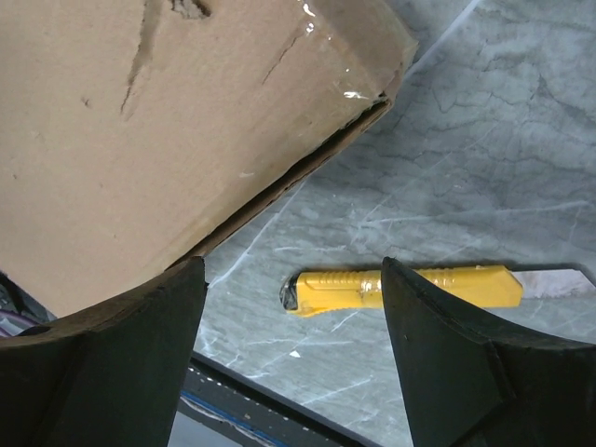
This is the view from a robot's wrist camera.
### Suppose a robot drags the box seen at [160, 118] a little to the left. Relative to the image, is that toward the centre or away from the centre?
away from the centre

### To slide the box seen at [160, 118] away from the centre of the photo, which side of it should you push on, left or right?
right

